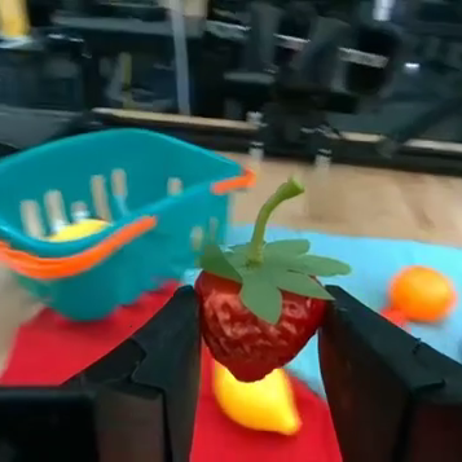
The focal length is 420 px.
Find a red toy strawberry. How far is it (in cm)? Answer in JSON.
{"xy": [262, 294], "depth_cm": 9.3}
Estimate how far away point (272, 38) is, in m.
0.377
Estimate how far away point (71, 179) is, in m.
0.418
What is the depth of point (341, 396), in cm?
8.4
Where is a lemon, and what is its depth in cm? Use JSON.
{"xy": [256, 403], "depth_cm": 25.3}
